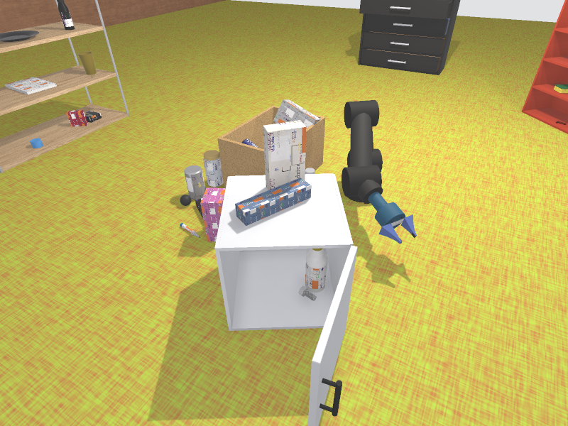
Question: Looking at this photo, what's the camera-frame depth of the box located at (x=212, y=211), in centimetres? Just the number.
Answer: 116.2

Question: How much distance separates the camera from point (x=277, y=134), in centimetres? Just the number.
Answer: 84.9

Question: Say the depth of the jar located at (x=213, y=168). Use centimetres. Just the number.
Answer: 145.3

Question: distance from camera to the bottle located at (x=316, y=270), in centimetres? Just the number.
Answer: 99.3

